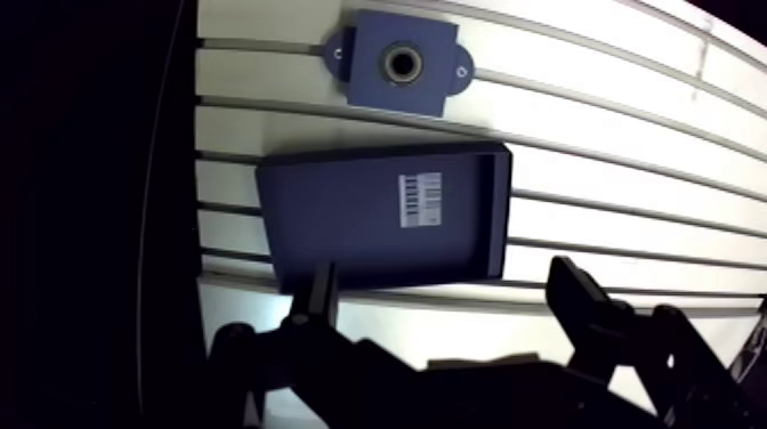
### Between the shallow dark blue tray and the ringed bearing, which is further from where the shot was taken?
The shallow dark blue tray is the farther one.

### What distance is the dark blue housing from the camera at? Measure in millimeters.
Looks like 313 millimeters.

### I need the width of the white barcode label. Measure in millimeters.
37 millimeters

